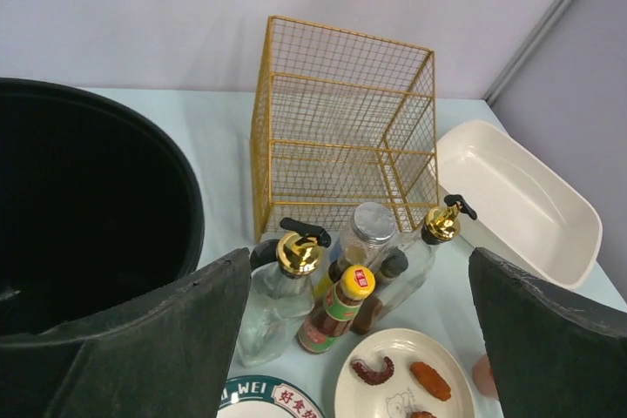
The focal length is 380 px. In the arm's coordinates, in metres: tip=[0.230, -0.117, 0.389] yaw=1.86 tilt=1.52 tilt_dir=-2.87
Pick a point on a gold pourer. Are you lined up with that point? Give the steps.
Gold pourer: at (441, 219)
Going straight down, the gripper lands at: (256, 409)
Offset right in the picture ≈ 0.119 m
Offset up in the picture ≈ 0.126 m
Picture right, in the arm's axes = (cos(yaw), sin(yaw)) = (cos(1.86), sin(1.86)) = (-0.285, 0.958)
Picture up, in the arm's axes = (-sin(yaw), cos(yaw)) = (-0.958, -0.285)
Move = offset right × picture right + offset up × picture up = 0.119 × (-0.285, 0.958) + 0.126 × (-0.958, -0.285) = (-0.155, 0.078) m
Goal = tip + move = (0.230, -0.117) + (-0.155, 0.078) = (0.075, -0.039) m
Distance to move = √((-0.155)² + 0.078²) = 0.174 m
Lined up (within 0.02 m)? 0.174 ≥ 0.02, so no
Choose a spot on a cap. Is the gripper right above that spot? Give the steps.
Cap: at (359, 280)
Going straight down, the gripper lands at: (256, 409)
Offset right in the picture ≈ 0.065 m
Offset up in the picture ≈ 0.091 m
Picture right, in the arm's axes = (cos(yaw), sin(yaw)) = (cos(1.86), sin(1.86)) = (-0.285, 0.958)
Picture up, in the arm's axes = (-sin(yaw), cos(yaw)) = (-0.958, -0.285)
Move = offset right × picture right + offset up × picture up = 0.065 × (-0.285, 0.958) + 0.091 × (-0.958, -0.285) = (-0.106, 0.036) m
Goal = tip + move = (0.230, -0.117) + (-0.106, 0.036) = (0.124, -0.081) m
Distance to move = √((-0.106)² + 0.036²) = 0.112 m
Lined up (within 0.02 m)? 0.112 ≥ 0.02, so no
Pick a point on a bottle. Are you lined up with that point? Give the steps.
Bottle: at (328, 321)
Going straight down, the gripper lands at: (256, 409)
Offset right in the picture ≈ 0.055 m
Offset up in the picture ≈ 0.076 m
Picture right, in the arm's axes = (cos(yaw), sin(yaw)) = (cos(1.86), sin(1.86)) = (-0.285, 0.958)
Picture up, in the arm's axes = (-sin(yaw), cos(yaw)) = (-0.958, -0.285)
Move = offset right × picture right + offset up × picture up = 0.055 × (-0.285, 0.958) + 0.076 × (-0.958, -0.285) = (-0.088, 0.031) m
Goal = tip + move = (0.230, -0.117) + (-0.088, 0.031) = (0.142, -0.086) m
Distance to move = √((-0.088)² + 0.031²) = 0.093 m
Lined up (within 0.02 m)? 0.093 ≥ 0.02, so no
